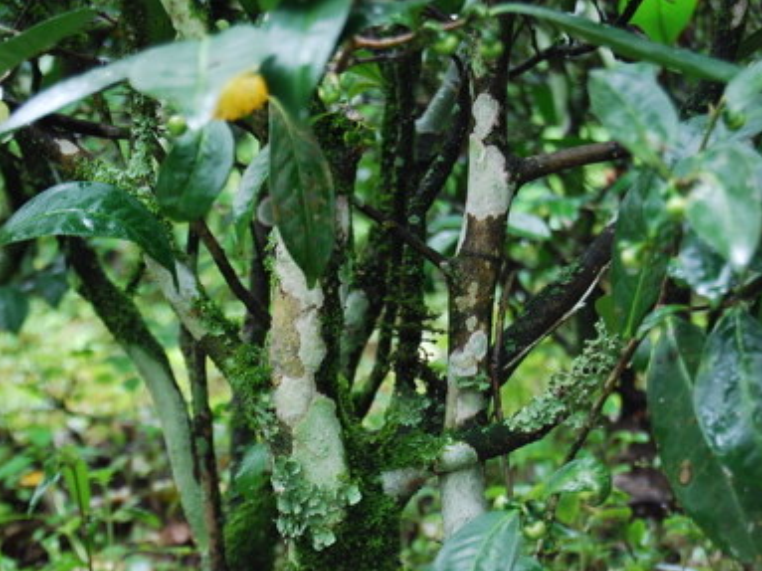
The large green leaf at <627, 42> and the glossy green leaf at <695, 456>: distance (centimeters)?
Approximately 18.5 centimeters
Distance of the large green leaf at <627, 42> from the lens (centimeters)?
Approximately 70.5 centimeters
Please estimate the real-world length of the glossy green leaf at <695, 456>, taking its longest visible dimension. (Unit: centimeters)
Approximately 10.5 centimeters
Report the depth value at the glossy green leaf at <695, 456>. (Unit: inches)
Approximately 29.4 inches
